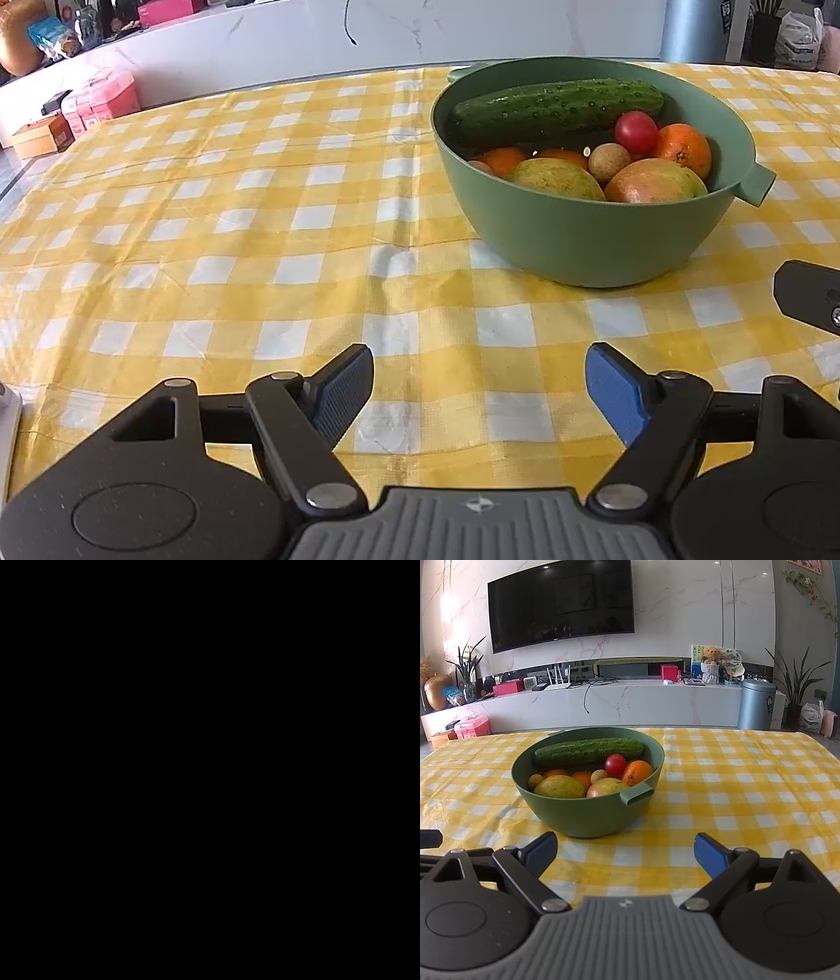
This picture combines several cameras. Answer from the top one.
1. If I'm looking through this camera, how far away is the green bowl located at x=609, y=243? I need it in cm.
23.2 cm
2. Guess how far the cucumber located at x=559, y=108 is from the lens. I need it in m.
0.307 m
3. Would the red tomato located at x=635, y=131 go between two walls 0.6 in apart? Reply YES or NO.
NO
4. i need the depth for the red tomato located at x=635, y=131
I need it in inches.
11.9 in
